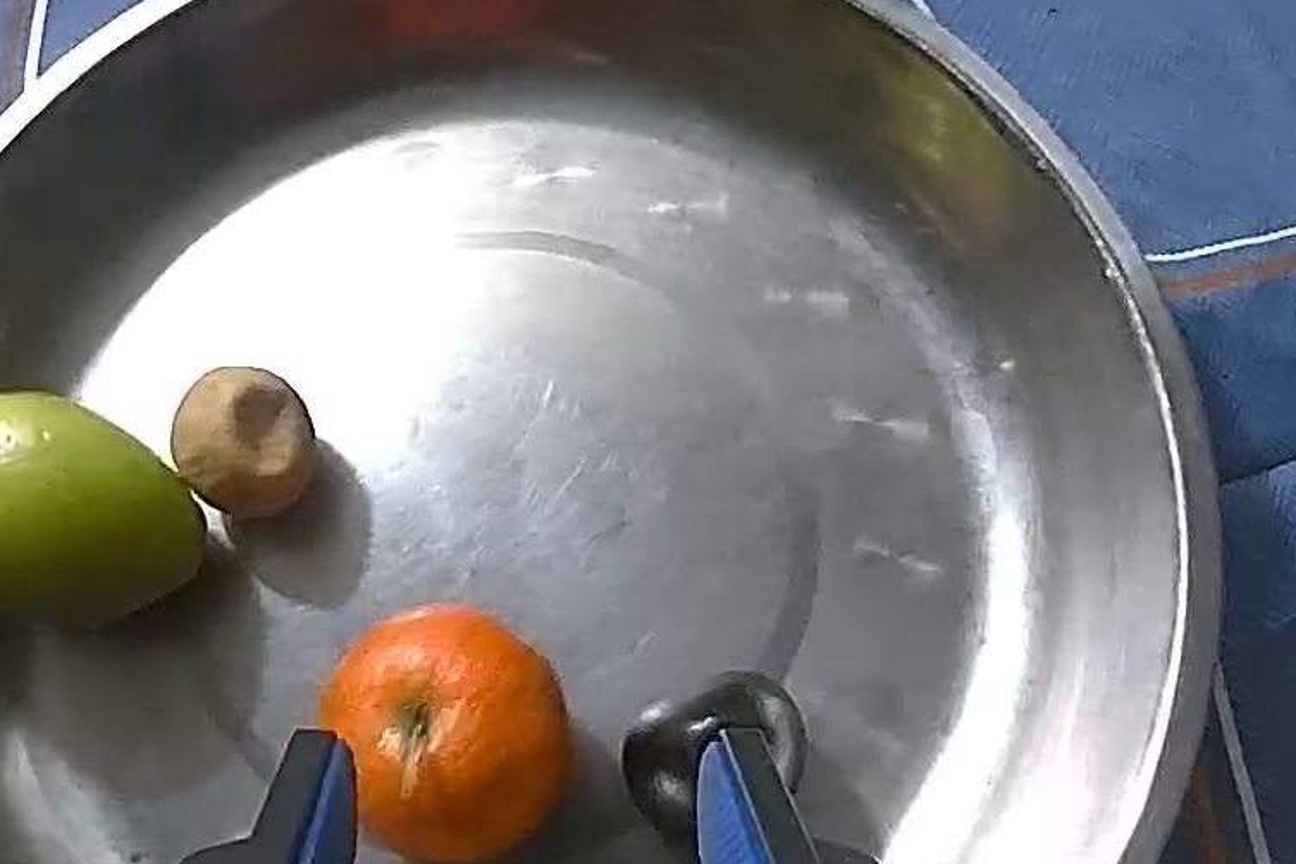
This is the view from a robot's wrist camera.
Imagine looking back at the camera from the far side of the scene. Would the small brown fruit at pixel [241, 436] be on your left or right compared to the green fruit at pixel [30, 498]?
left
If the robot grabbed the small brown fruit at pixel [241, 436] when it meant to grab the green fruit at pixel [30, 498], did it err to the left or right?
right
